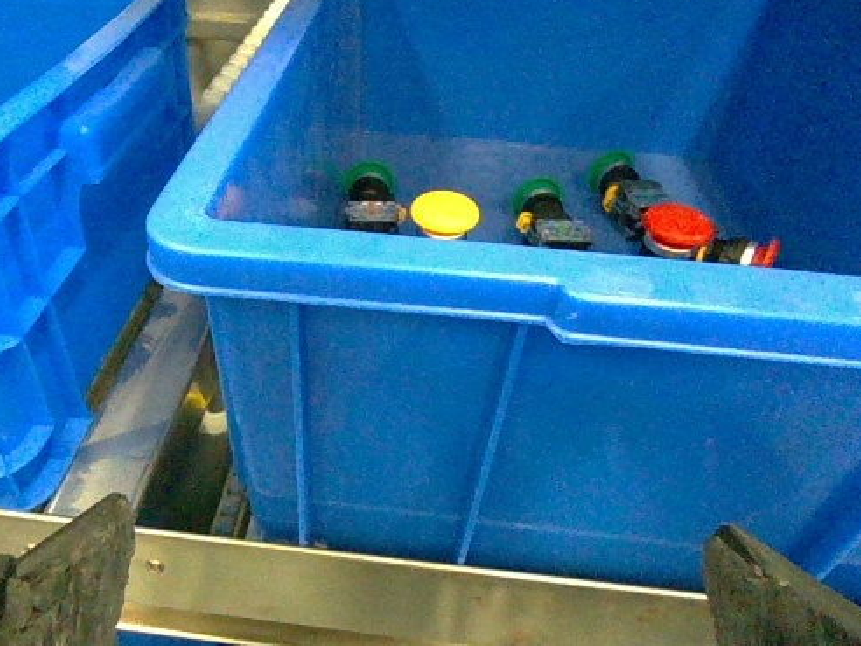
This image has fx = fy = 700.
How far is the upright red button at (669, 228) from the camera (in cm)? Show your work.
Actual size ~ 4.8 cm
Edge pixels: (642, 227), (715, 232)
Size in pixels = sqrt((715 - 642)**2 + (232 - 227)**2) = 73 px
Distance from the camera = focal length * actual size / size in pixels = 700 * 4.8 / 73 = 46.0 cm
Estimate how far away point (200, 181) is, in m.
0.217
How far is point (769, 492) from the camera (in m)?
0.238
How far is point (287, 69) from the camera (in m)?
0.300
